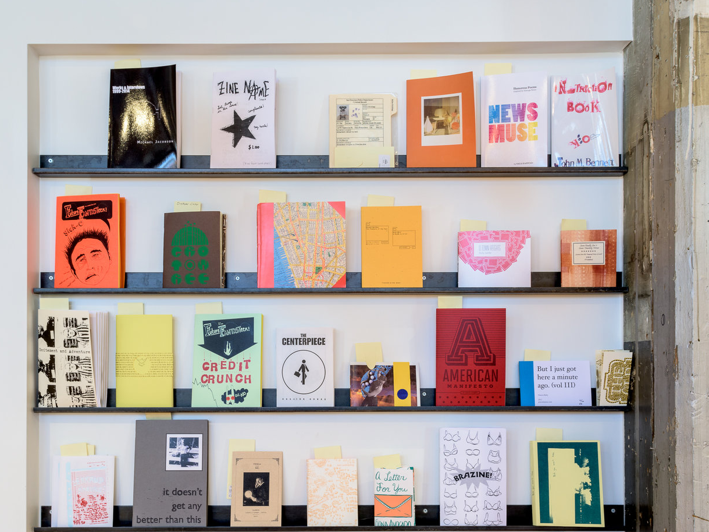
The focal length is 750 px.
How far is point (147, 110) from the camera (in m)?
2.29
